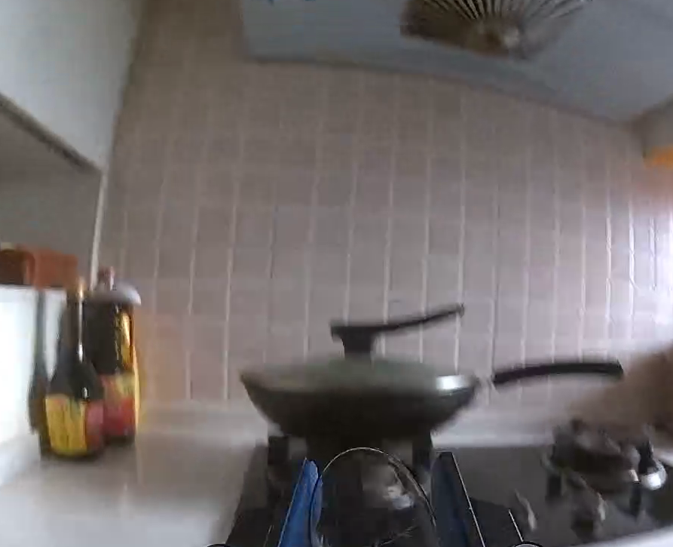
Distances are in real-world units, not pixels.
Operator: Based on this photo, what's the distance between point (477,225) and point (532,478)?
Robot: 52.3 centimeters.
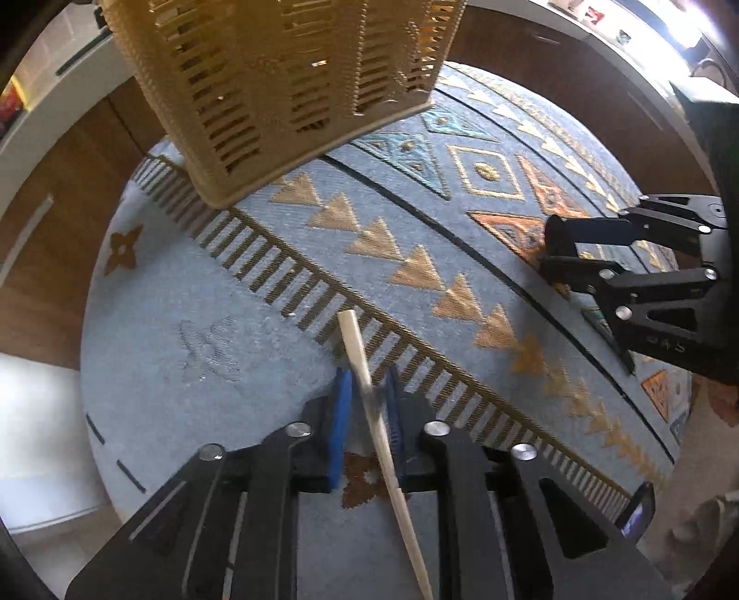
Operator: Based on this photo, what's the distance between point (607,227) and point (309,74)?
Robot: 19.3 centimeters.
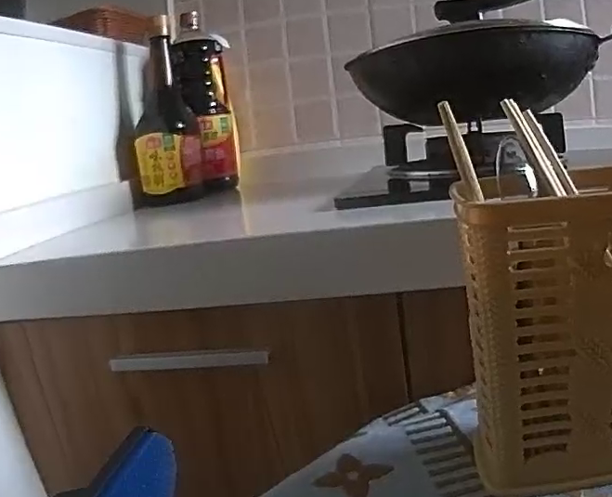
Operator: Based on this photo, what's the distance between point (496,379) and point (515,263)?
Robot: 5.5 centimeters.
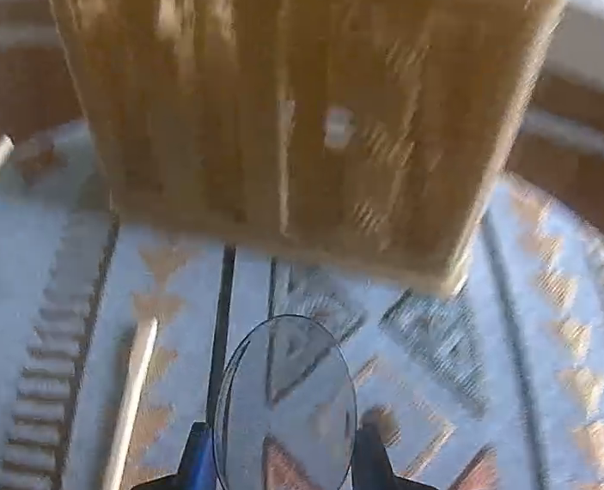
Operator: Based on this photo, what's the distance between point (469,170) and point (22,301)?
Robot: 21.5 centimeters.
